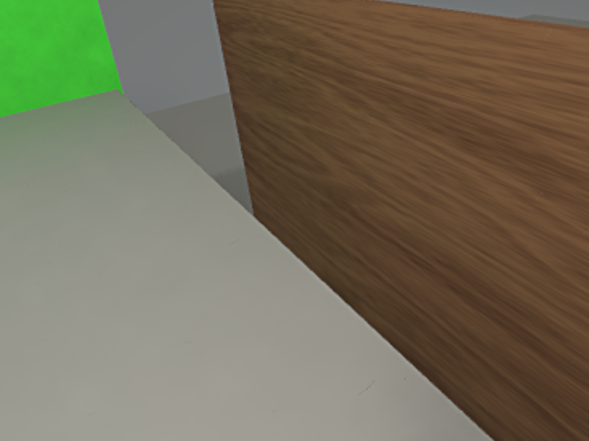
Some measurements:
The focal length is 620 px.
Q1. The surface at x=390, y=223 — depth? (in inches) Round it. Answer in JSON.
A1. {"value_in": 41}

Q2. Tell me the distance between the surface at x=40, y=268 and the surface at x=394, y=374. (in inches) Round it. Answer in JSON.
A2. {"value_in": 18}

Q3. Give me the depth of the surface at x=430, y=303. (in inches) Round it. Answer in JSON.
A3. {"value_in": 40}

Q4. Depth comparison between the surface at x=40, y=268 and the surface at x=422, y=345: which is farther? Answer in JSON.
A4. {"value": "surface at x=422, y=345"}

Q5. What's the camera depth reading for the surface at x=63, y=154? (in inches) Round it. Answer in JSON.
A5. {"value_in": 43}

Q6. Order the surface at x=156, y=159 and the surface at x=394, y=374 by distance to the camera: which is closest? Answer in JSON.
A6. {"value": "surface at x=394, y=374"}

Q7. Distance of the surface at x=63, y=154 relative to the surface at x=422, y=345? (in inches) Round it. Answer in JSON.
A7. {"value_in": 28}

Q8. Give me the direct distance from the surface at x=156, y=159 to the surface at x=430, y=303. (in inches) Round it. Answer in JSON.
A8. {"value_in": 20}

